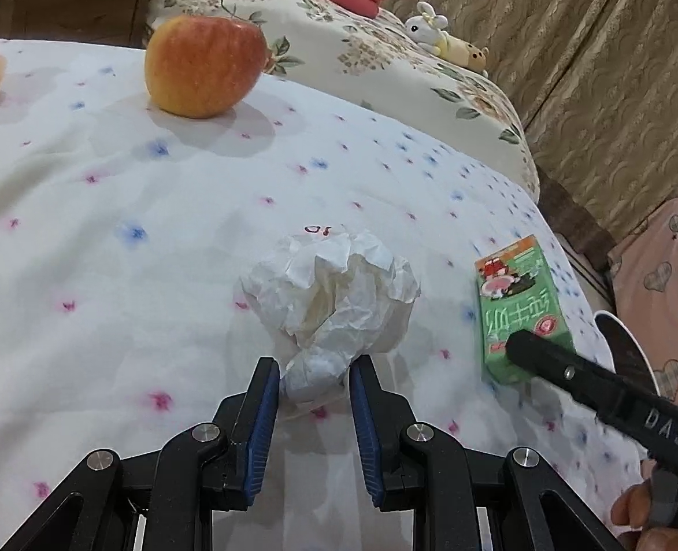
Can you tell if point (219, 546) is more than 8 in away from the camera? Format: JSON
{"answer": false}
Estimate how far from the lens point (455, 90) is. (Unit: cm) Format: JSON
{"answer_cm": 84.1}
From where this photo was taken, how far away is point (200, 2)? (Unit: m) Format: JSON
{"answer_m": 0.839}
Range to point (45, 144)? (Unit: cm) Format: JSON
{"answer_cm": 15.4}
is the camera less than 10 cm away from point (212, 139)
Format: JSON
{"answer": false}
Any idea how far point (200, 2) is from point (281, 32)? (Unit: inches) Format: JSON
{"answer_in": 13.1}
